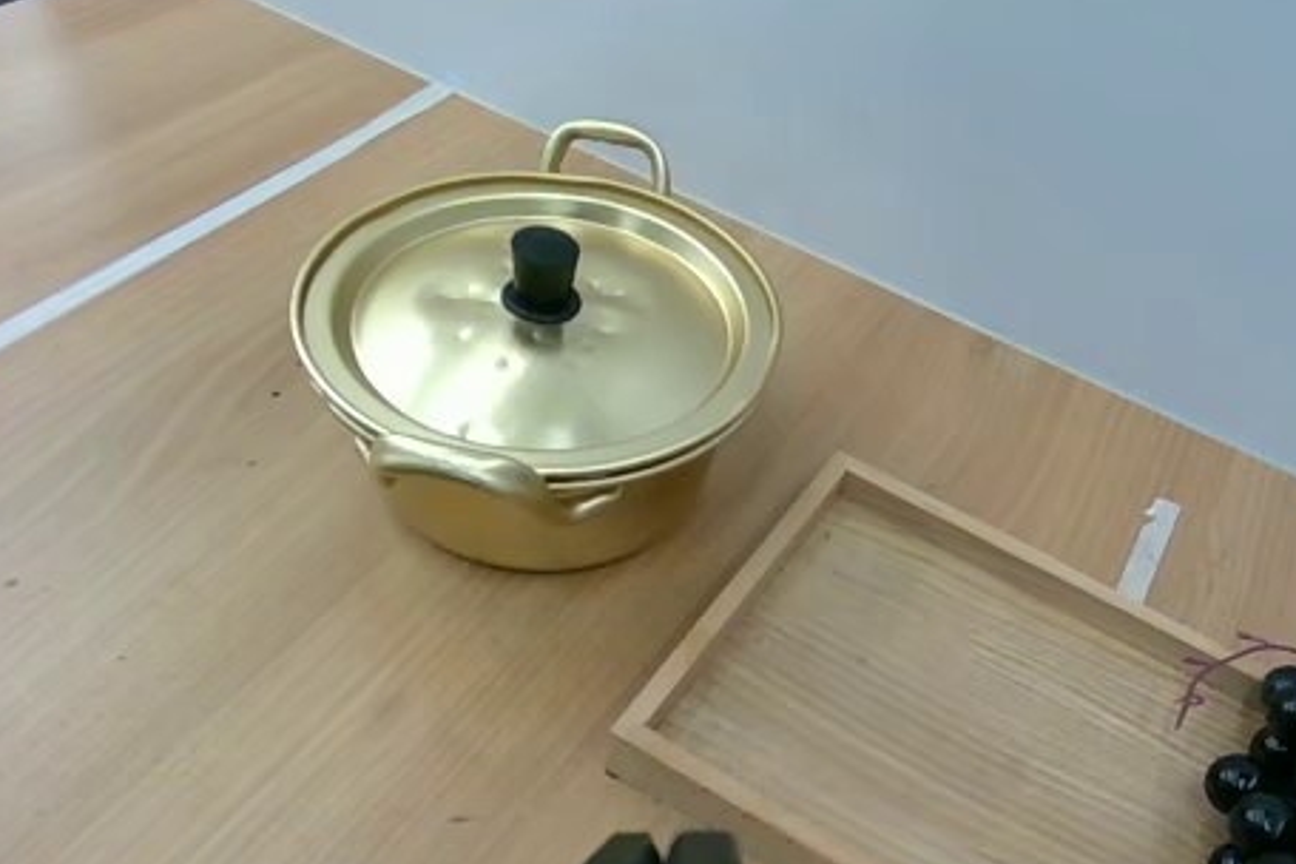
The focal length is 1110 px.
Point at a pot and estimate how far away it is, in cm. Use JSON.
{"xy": [538, 345], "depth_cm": 37.6}
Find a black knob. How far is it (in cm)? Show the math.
Pixel: (544, 257)
Endpoints: (540, 225), (540, 322)
Size in the image = 322 - 225 = 97 px
Real size ≈ 3.2 cm
Depth = focal length · real size / size in the image = 1110 · 3.2 / 97 = 36.6 cm
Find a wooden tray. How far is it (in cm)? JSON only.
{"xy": [922, 714], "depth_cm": 38.8}
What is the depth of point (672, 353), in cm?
39.3
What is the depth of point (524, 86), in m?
0.589
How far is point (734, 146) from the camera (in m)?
0.552
